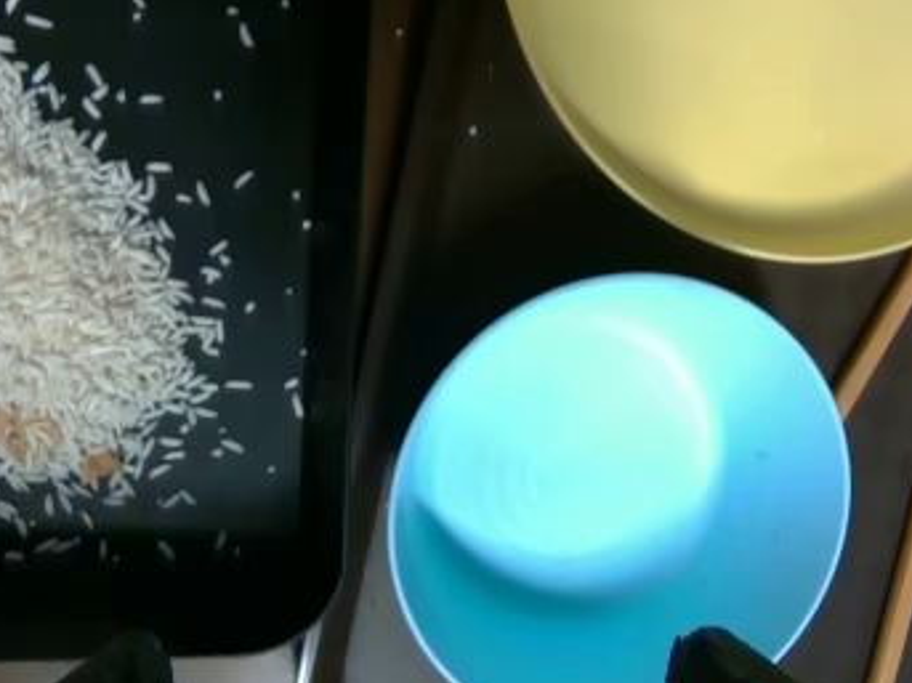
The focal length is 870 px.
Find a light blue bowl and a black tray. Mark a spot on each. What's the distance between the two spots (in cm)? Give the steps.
Light blue bowl: pixel (626, 474), depth ≈ 26.0 cm
Black tray: pixel (216, 570), depth ≈ 24.3 cm
Gap in the image plane ≈ 12.2 cm
Depth gap = 26.0 - 24.3 = 1.7 cm
Total distance = √(gap in the image plane² + depth gap²) = √(12.2² + 1.7²) = 12.3 cm
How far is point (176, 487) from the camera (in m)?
0.24
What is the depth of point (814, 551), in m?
0.23
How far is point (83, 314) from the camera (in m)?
0.22
